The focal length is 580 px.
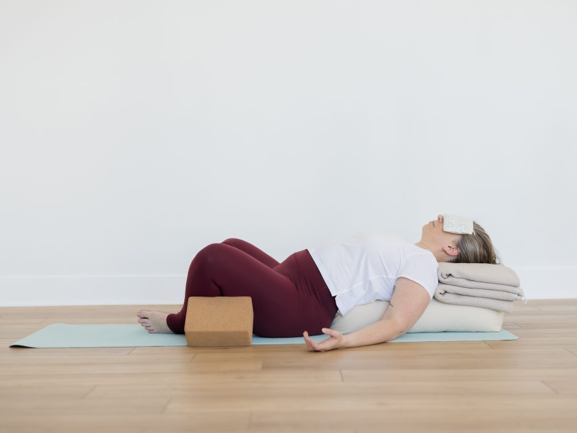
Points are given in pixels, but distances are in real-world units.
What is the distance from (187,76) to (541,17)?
2344 mm

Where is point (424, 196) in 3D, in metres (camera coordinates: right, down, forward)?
(0.88, -0.13, 3.75)

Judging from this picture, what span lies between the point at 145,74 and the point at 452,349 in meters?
2.59

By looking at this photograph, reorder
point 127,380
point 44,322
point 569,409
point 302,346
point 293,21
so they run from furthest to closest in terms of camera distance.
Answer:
point 293,21 > point 44,322 > point 302,346 > point 127,380 > point 569,409

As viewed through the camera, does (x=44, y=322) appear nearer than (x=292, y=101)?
Yes

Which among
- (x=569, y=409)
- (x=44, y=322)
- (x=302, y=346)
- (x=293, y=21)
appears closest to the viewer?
(x=569, y=409)

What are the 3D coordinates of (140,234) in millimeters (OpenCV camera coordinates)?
(-950, 114, 3728)

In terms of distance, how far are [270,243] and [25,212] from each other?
160 cm

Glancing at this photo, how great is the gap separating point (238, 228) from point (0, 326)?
1.47 m

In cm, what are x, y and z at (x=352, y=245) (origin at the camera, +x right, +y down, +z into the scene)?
(27, 12, 248)

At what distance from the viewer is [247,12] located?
3.73 meters

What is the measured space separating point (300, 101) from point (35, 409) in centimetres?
260

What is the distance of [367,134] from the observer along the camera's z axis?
12.2ft

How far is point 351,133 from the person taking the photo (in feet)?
12.2

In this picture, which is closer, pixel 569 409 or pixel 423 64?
pixel 569 409

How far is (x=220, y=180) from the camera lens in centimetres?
373

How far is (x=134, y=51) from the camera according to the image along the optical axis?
3.74 m

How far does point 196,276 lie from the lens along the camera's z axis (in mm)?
2386

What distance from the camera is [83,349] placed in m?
2.33

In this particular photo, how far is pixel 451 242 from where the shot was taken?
8.46 ft

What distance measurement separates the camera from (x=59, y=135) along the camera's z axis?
12.3ft

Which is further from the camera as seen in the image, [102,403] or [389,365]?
[389,365]

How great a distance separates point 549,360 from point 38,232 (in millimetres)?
3078
